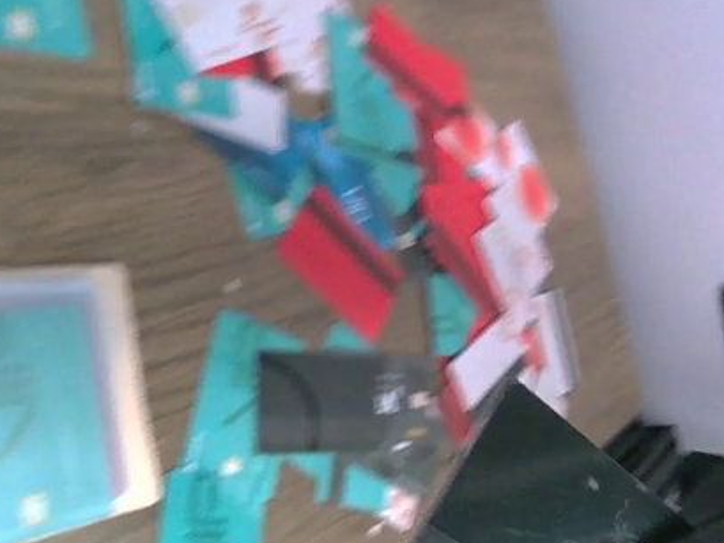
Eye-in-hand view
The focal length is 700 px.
Does the point at 402,198 appear closer to the camera than the point at 121,103 in this picture? Reply YES or NO.

NO

Say whether the point at 664,50 is located less than 90 centimetres from the camera that shot this. Reply YES or NO.

YES

Who's farther from the camera here, the point at 604,84 or the point at 101,179?

The farther one is the point at 604,84.

please estimate depth for the point at 461,122

Roughly 53.4 centimetres.

